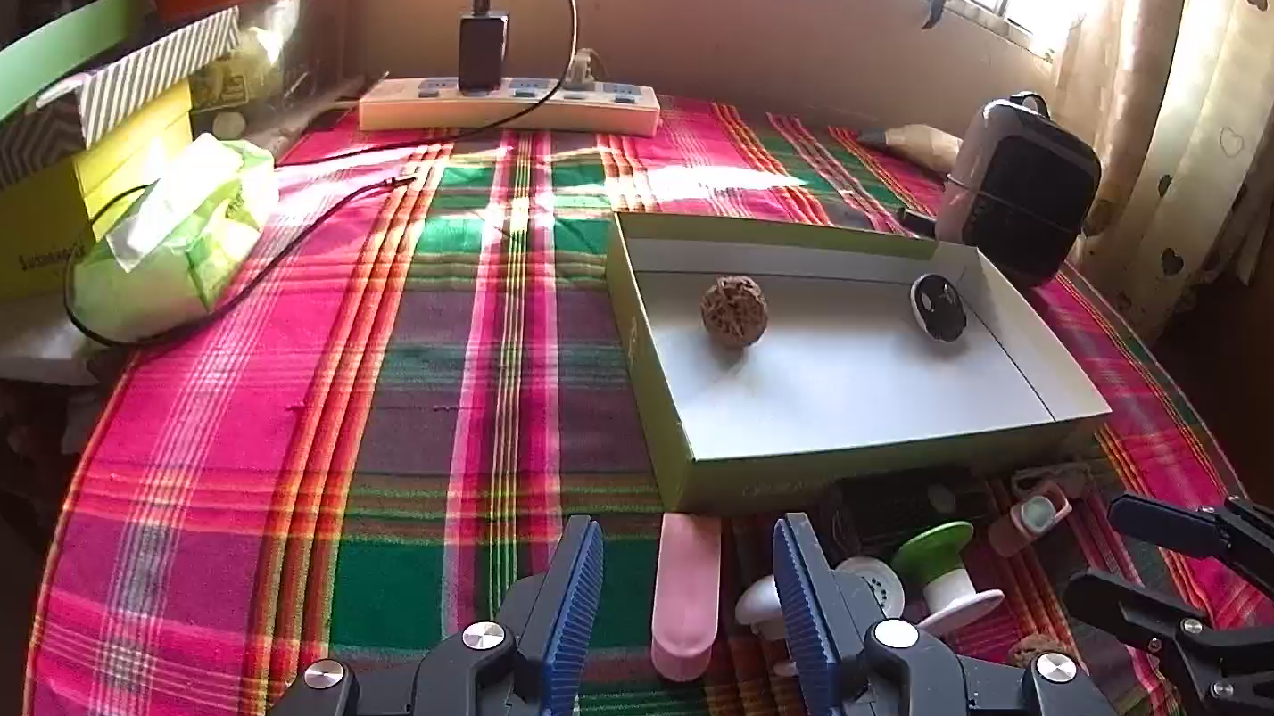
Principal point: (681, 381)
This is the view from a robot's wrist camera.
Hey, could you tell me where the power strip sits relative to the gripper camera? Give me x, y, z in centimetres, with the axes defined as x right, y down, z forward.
(-23.0, -23.1, 35.6)

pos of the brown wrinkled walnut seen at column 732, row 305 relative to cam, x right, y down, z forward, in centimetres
(2.0, -3.6, 23.4)

